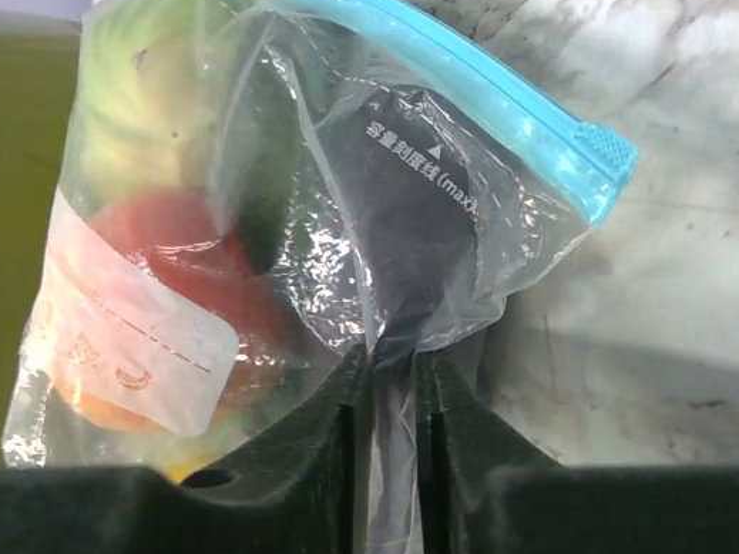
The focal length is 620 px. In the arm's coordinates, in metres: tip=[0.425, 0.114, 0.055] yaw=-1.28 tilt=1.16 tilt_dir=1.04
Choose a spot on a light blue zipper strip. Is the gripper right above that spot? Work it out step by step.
Light blue zipper strip: pixel (570, 150)
Spot straight below the gripper: (520, 334)
Error right in the image ≈ 0.040 m
Error up in the image ≈ 0.046 m
Image right, in the arm's axes = (cos(yaw), sin(yaw)) = (cos(-1.28), sin(-1.28)) = (0.287, -0.958)
Image up, in the arm's axes = (-sin(yaw), cos(yaw)) = (0.958, 0.287)
Move = error right * image right + error up * image up = 0.040 * (0.287, -0.958) + 0.046 * (0.958, 0.287) = (0.056, -0.025) m
New position = tip + move = (0.425, 0.114) + (0.056, -0.025) = (0.481, 0.089) m
Length of the move = sqrt(0.056^2 + (-0.025)^2) = 0.061 m
Lined up (within 0.02 m)? 0.061 >= 0.02, so no
